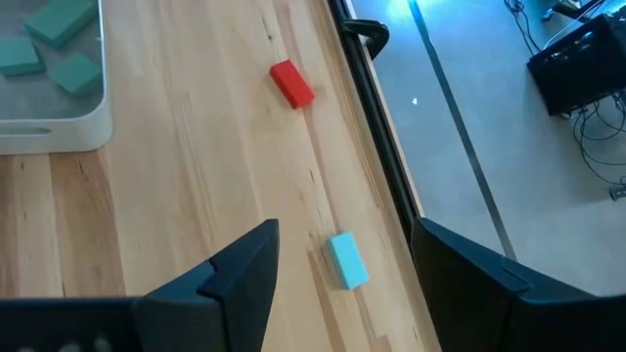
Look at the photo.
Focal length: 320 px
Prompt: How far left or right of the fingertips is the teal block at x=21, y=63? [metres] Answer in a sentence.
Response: The lateral move that lines the hand up with the teal block at x=21, y=63 is 0.284m to the left.

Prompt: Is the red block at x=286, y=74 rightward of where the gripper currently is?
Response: Nope

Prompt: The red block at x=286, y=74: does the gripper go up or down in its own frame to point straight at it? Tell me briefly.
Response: It's up.

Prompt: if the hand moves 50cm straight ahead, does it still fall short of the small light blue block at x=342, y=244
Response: Nope

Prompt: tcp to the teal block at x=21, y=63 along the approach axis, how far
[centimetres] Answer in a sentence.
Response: Looking down the gripper's axis, the fingertips are behind the teal block at x=21, y=63 by 21.0cm.

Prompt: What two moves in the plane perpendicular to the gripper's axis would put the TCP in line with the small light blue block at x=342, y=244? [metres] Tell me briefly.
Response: Shift 0.016m to the right and 0.148m down.

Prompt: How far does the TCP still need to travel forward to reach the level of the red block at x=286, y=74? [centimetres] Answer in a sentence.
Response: The remaining forward travel before the fingers are even with the red block at x=286, y=74 is 33.0cm.

